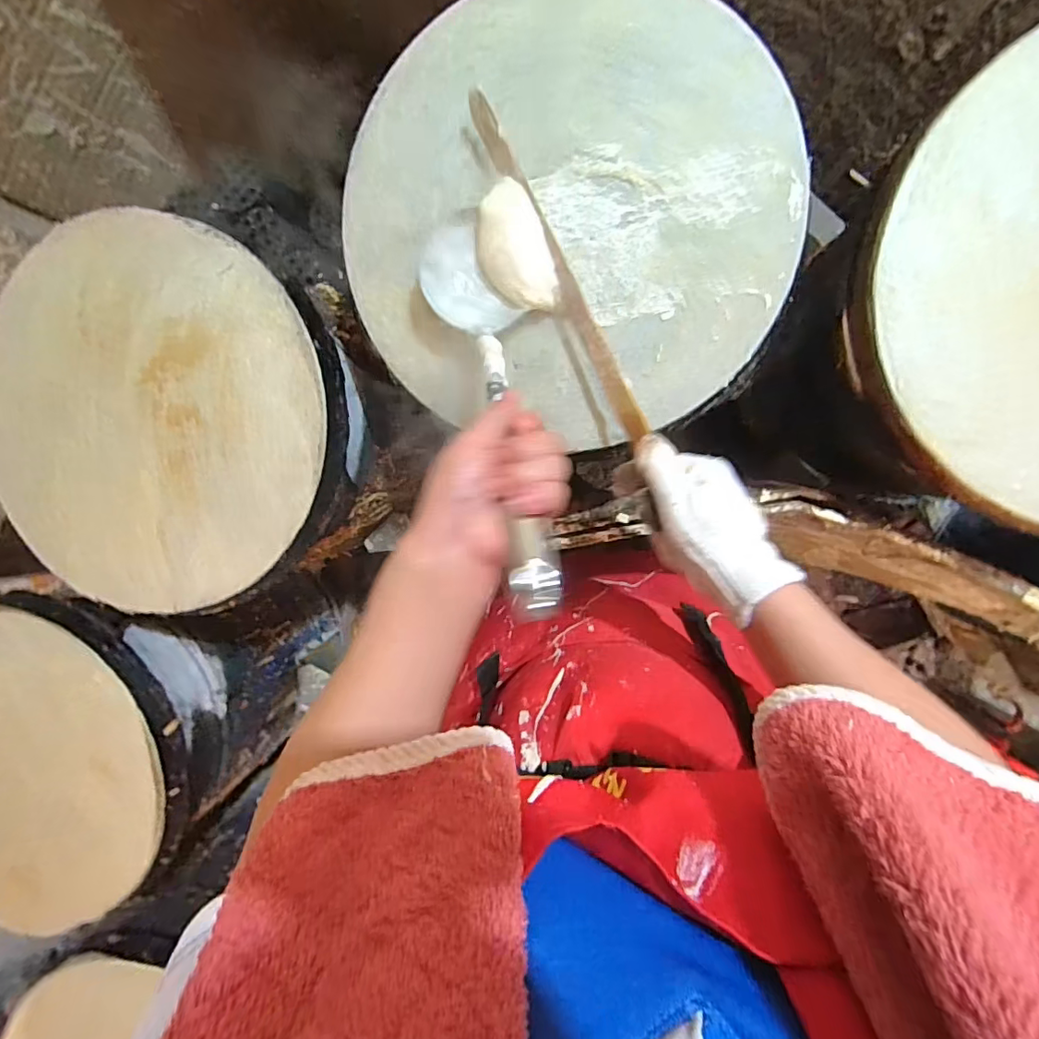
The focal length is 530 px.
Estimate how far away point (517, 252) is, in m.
0.412
